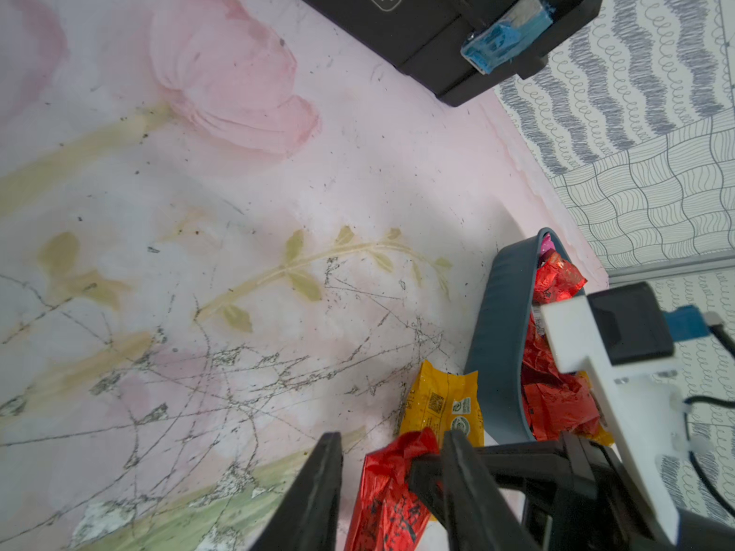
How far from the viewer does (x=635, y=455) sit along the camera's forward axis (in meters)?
0.120

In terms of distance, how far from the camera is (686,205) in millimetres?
593

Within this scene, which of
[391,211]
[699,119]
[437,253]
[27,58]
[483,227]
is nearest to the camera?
[27,58]

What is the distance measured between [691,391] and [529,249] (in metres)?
0.624

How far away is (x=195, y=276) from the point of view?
185 millimetres

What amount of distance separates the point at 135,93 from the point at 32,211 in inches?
3.01

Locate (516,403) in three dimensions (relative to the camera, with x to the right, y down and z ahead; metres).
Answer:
(0.129, 0.103, 0.263)

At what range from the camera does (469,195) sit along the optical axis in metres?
0.392

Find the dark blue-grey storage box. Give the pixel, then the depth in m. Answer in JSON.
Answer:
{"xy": [497, 337], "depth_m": 0.305}

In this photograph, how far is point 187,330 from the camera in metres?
0.178

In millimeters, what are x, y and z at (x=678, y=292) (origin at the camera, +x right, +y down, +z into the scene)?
(757, 40, 707)

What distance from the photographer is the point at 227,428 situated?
0.182 m

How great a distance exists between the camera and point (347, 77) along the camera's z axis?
0.941 ft

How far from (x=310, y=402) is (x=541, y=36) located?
0.355 metres

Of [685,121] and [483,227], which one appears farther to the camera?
[685,121]

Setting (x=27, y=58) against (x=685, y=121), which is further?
(x=685, y=121)

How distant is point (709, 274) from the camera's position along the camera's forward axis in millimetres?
678

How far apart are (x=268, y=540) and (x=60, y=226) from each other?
16.7cm

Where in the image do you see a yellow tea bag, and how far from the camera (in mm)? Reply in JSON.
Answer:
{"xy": [439, 405], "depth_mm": 249}
